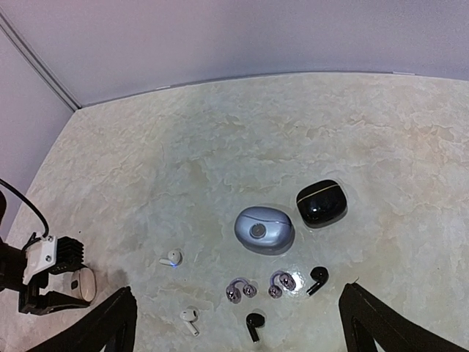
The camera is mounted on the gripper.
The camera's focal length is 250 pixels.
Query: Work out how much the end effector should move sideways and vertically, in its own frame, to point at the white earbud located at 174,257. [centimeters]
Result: Left by 7.4 centimeters, down by 12.2 centimeters.
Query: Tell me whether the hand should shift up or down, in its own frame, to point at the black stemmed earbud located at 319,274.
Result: Down.
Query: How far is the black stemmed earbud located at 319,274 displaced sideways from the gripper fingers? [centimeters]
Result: Right by 8.4 centimeters.
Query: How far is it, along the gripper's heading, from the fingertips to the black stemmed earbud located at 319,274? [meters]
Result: 0.103 meters.
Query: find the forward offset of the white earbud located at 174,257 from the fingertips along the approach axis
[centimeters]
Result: 15.5 centimeters.
